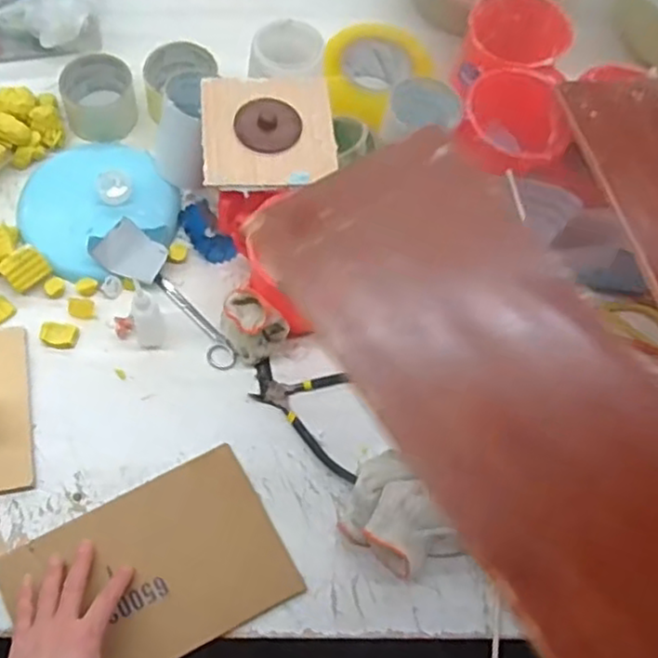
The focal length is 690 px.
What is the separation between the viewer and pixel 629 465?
1.289 feet

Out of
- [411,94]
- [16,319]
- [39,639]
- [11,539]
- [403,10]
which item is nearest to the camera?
[39,639]

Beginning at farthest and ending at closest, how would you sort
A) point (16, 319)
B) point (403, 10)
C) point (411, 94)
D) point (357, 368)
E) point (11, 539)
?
point (403, 10), point (411, 94), point (16, 319), point (11, 539), point (357, 368)

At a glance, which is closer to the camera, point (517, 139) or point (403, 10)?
point (517, 139)

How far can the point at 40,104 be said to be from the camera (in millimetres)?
806

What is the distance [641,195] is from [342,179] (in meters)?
0.420

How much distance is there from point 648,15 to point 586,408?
2.698 ft

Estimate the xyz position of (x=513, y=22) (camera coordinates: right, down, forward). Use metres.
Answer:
(0.218, -0.369, 0.906)

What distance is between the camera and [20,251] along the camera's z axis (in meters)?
0.719

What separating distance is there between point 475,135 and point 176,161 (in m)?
0.329

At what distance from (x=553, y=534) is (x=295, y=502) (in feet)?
1.160

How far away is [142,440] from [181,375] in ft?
0.271

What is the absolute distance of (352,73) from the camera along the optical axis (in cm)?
91.5

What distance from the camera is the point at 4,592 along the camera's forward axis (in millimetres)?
592

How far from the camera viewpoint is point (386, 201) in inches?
17.26

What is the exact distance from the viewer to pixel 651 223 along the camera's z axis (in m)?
0.716

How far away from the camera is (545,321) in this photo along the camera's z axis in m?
0.422

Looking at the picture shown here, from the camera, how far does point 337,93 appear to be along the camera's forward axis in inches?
33.02

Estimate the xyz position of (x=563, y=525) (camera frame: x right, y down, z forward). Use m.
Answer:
(0.121, 0.104, 0.373)

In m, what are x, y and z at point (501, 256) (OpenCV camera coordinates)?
(0.101, -0.042, 0.435)

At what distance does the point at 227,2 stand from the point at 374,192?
2.195ft

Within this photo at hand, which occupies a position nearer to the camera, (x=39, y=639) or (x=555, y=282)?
(x=555, y=282)
